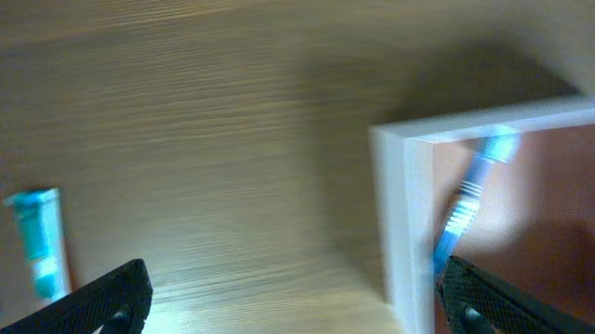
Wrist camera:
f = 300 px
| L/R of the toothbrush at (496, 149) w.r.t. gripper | right |
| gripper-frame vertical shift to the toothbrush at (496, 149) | 3.4cm down |
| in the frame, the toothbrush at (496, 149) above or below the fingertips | above |
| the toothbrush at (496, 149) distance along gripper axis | 18.4cm |
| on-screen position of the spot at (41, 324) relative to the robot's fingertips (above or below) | below |
